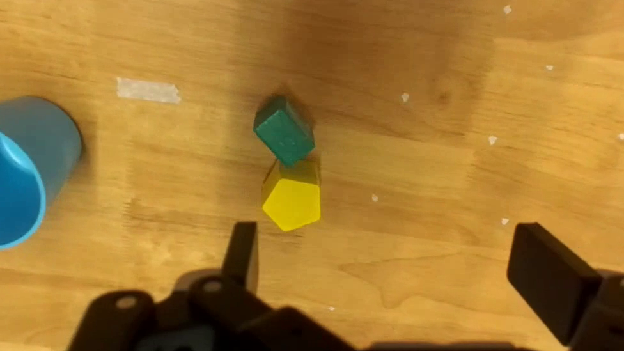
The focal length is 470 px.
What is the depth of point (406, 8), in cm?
29.3
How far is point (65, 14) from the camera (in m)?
0.289
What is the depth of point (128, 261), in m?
0.364
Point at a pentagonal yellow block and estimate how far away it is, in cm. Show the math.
Pixel: (291, 207)
Opposite edges: (290, 168), (291, 230)
Span in pixels = sqrt((291 - 290)^2 + (230 - 168)^2) = 62 px
True span ≈ 4.0 cm
Distance from the camera = focal length * true span / span in pixels = 470 * 4.0 / 62 = 30.3 cm
